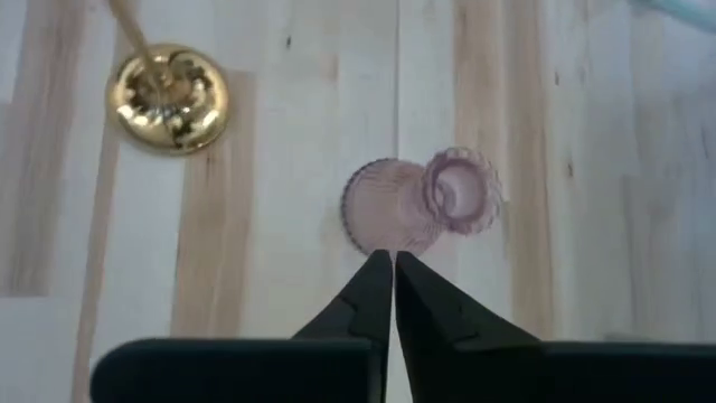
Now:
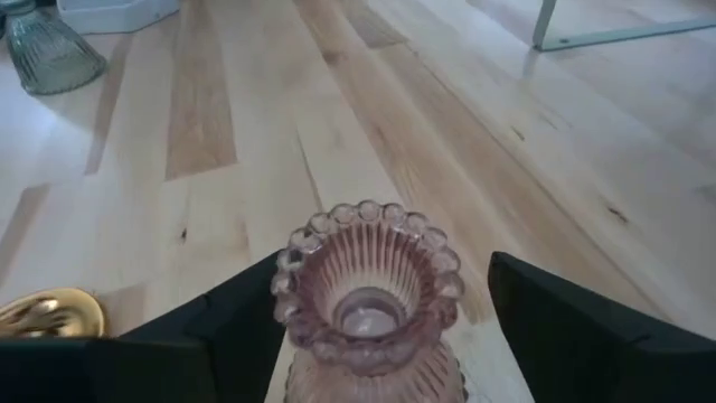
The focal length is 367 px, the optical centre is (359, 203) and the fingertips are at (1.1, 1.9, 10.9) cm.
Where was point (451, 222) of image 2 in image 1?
[478, 124]
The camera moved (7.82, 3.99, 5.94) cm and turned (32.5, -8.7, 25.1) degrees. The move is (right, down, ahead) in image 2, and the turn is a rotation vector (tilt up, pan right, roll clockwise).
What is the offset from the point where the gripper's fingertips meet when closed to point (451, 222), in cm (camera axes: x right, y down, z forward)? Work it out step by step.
Match in image 1: (478, 124)
Lens distortion: small
Without the rotation = (478, 124) rotated by (-32.5, 8.7, -25.1) degrees = (542, 273)
Parallax in x = 542 − 451 = 91 px
Pixels from centre = 542 − 359 = 183 px
Depth = (focal length × move right − pixels from centre × move ahead) ÷ parallax = (367 × 7.82 − 183 × 5.94) ÷ 91 = (2869.94 − 1087.02) ÷ 91 = 1782.92 ÷ 91 = 19.6 cm
Right of the camera = (x − centre x) × depth ÷ focal length = (451 − 359) × 19.6 ÷ 367 = 4.9 cm
Down from the camera = (y − centre y) × depth ÷ focal length = (222 − 203) × 19.6 ÷ 367 = 1.0 cm
Offset = (right, down, depth) − fingertips = (4.9, 1.0, 19.6) − (1.1, 1.9, 10.9) = (3.8, -0.9, 8.7) cm
Between the fingers? no
